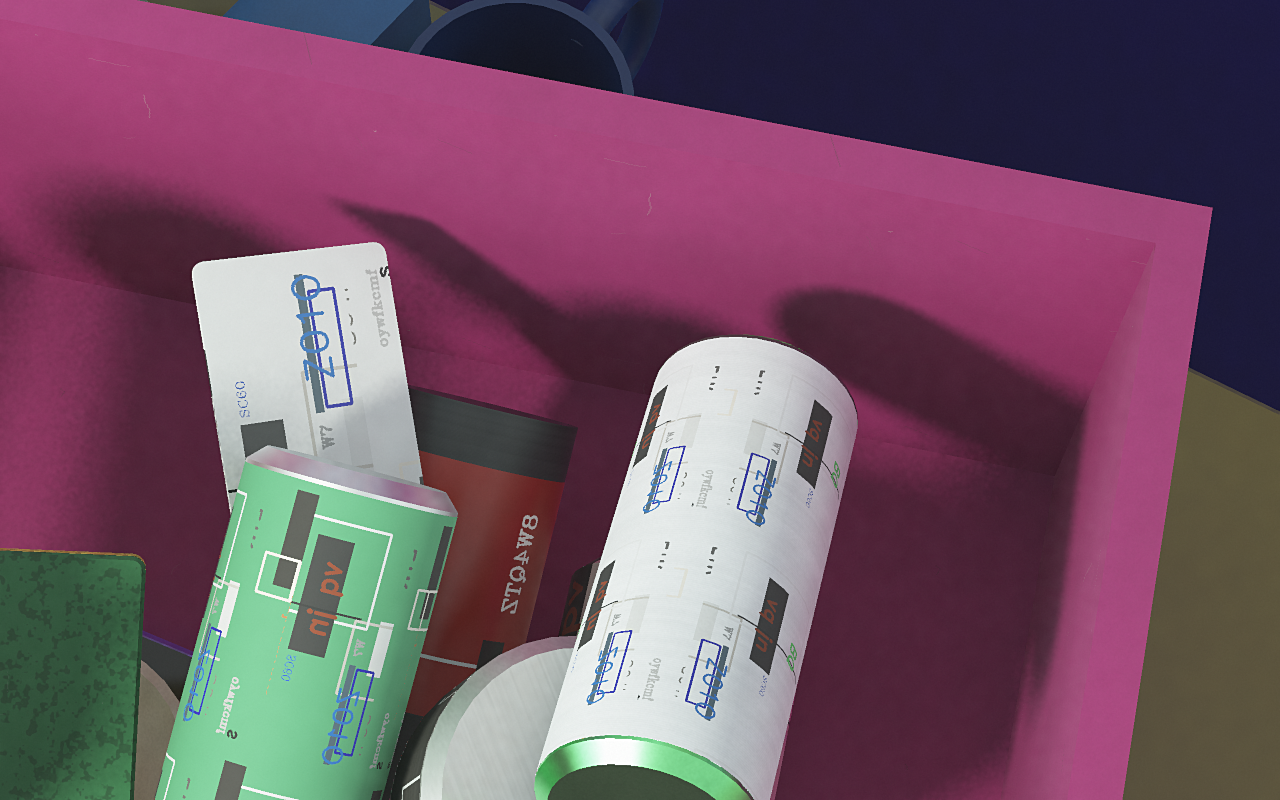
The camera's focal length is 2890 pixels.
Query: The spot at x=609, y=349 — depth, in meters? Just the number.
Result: 0.825
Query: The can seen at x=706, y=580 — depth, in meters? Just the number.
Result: 0.667
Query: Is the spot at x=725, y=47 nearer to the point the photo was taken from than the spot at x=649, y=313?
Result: nope
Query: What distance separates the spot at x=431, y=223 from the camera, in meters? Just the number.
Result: 0.768
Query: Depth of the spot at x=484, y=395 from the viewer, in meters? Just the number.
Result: 0.852
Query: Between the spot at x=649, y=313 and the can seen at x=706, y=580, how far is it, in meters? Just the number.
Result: 0.143
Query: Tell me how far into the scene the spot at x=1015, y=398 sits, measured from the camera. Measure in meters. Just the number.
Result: 0.796
